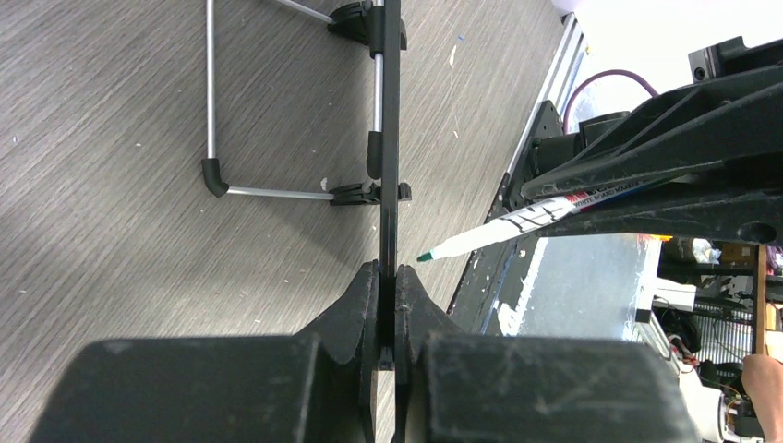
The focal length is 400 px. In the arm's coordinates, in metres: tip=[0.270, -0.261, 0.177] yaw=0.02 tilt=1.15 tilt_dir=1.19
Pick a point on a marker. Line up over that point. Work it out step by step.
Marker: at (539, 214)
Spot straight below the gripper: (230, 272)
Gap right in the picture ≈ 0.059 m
Gap up in the picture ≈ 0.024 m
Picture right, in the arm's axes = (cos(yaw), sin(yaw)) = (cos(0.02), sin(0.02)) = (1.000, 0.020)
Picture up, in the arm's axes = (-sin(yaw), cos(yaw)) = (-0.020, 1.000)
Move = gap right · picture right + gap up · picture up = 0.059 · (1.000, 0.020) + 0.024 · (-0.020, 1.000) = (0.059, 0.025) m
Goal = tip + move = (0.270, -0.261) + (0.059, 0.025) = (0.329, -0.236) m
Distance to move = √(0.059² + 0.025²) = 0.064 m
Already lined up (within 0.02 m)? 0.064 ≥ 0.02, so no
